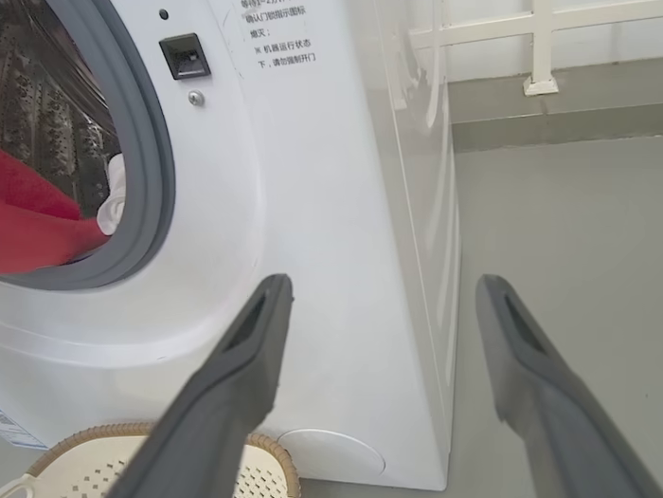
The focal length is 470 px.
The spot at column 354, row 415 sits 409 millimetres from the camera.
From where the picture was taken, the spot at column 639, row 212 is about 775 millimetres away.
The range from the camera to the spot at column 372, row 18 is 237 millimetres.
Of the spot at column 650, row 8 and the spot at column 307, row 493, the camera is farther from the spot at column 650, row 8.
